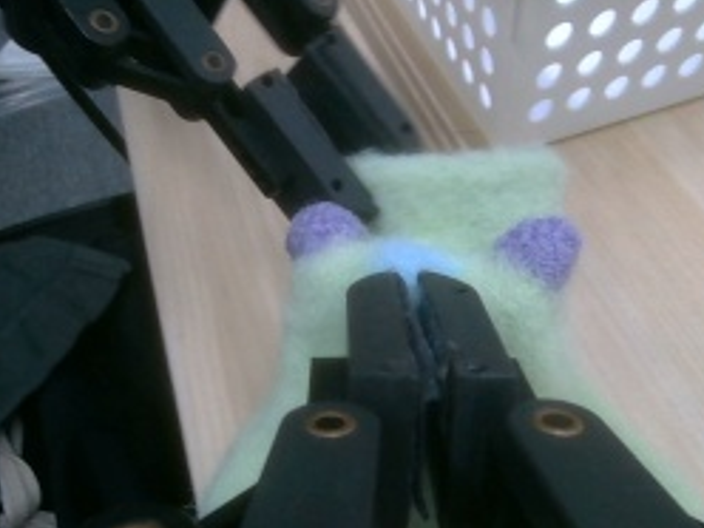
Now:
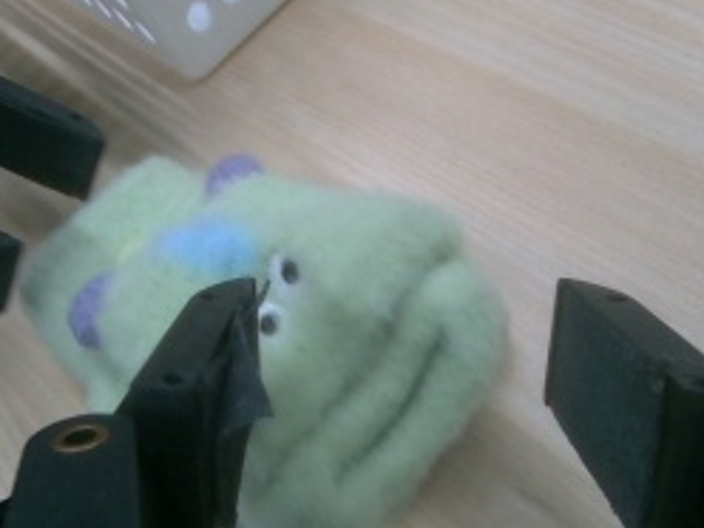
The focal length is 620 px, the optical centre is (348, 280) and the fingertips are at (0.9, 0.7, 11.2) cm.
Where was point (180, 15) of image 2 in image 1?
[528, 103]
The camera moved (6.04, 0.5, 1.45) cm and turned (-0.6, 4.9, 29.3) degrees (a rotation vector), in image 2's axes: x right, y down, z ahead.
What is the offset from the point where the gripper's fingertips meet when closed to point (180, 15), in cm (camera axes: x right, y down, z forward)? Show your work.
Match in image 1: (528, 103)
Lens distortion: small
Corrected for the turn = (528, 103) rotated by (0.6, -4.9, -29.3) degrees = (365, 47)
Shift in x = 365 − 180 = 185 px
Pixels from centre = 365 − 348 = 17 px
Depth = (focal length × move right − pixels from centre × move ahead) ÷ shift = (620 × 6.04 − 17 × 1.45) ÷ 185 = (3744.8 − 24.65) ÷ 185 = 3720.15 ÷ 185 = 20.1 cm
Right of the camera = (x − centre x) × depth ÷ focal length = (180 − 348) × 20.1 ÷ 620 = -5.4 cm
Down from the camera = (y − centre y) × depth ÷ focal length = (15 − 280) × 20.1 ÷ 620 = -8.6 cm
From the fingertips = (right, down, depth) − fingertips = (-5.4, -8.6, 20.1) − (0.9, 0.7, 11.2) = (-6.3, -9.3, 8.9) cm
Between the fingers? no
